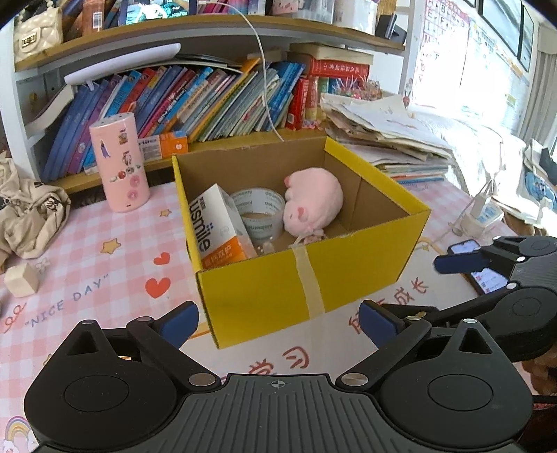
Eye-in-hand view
Input: How far does the camera sit from point (394, 92)? Report lengths in cm.
Output: 64.1cm
Input: Can the camera see the table right now? Write 1 for yes and 0 for no.
Output: 1
